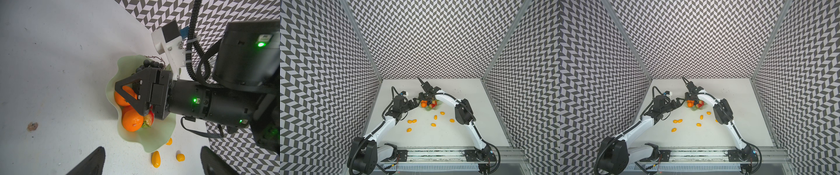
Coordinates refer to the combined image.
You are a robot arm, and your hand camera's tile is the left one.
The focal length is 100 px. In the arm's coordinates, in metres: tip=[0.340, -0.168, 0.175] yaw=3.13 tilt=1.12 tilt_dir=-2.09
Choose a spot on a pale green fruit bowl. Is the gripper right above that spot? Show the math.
Pale green fruit bowl: pixel (157, 136)
Spot straight below the gripper: (93, 144)
Offset right in the picture ~ 0.143 m
Offset up in the picture ~ 0.018 m
Picture right, in the arm's axes = (cos(yaw), sin(yaw)) = (cos(3.13), sin(3.13)) = (-1.000, 0.012)
Picture up, in the arm's axes = (-sin(yaw), cos(yaw)) = (-0.012, -1.000)
Move = offset right * picture right + offset up * picture up = 0.143 * (-1.000, 0.012) + 0.018 * (-0.012, -1.000) = (-0.143, -0.016) m
Goal = tip + move = (0.340, -0.168) + (-0.143, -0.016) = (0.197, -0.184) m
Distance to move = sqrt((-0.143)**2 + (-0.016)**2) = 0.144 m
Lined up (within 0.02 m)? 0.144 >= 0.02, so no
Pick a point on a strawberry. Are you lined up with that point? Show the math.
Strawberry: pixel (149, 119)
Spot straight below the gripper: (93, 144)
Offset right in the picture ~ 0.115 m
Offset up in the picture ~ 0.057 m
Picture right, in the arm's axes = (cos(yaw), sin(yaw)) = (cos(3.13), sin(3.13)) = (-1.000, 0.012)
Picture up, in the arm's axes = (-sin(yaw), cos(yaw)) = (-0.012, -1.000)
Move = offset right * picture right + offset up * picture up = 0.115 * (-1.000, 0.012) + 0.057 * (-0.012, -1.000) = (-0.116, -0.056) m
Goal = tip + move = (0.340, -0.168) + (-0.116, -0.056) = (0.224, -0.224) m
Distance to move = sqrt((-0.116)**2 + (-0.056)**2) = 0.129 m
Lined up (within 0.02 m)? 0.129 >= 0.02, so no
